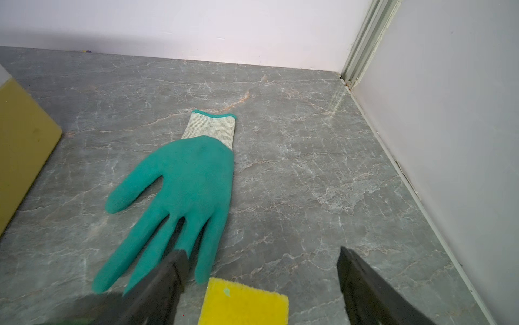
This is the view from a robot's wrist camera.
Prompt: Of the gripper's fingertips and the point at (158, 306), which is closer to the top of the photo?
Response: The gripper's fingertips are closer to the top edge than the point at (158, 306).

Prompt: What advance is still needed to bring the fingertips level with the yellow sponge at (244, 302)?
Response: Roughly 2.0 cm.

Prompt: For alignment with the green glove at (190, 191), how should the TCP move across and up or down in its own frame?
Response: It's 7.4 cm left and 2.6 cm down in the gripper's frame.

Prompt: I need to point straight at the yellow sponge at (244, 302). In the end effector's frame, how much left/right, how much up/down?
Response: It's 1.4 cm left and 7.4 cm down.

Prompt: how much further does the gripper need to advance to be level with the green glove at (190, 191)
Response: 9.3 cm forward.

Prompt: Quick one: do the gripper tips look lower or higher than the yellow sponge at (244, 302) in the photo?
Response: In the photo, the gripper tips appear higher than the yellow sponge at (244, 302).

